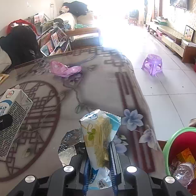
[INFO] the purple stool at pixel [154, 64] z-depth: 160 cm
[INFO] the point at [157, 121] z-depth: 112 cm
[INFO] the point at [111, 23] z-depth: 391 cm
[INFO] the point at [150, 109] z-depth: 123 cm
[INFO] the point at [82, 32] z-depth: 181 cm
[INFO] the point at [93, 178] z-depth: 9 cm
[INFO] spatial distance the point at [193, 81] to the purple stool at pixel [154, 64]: 71 cm
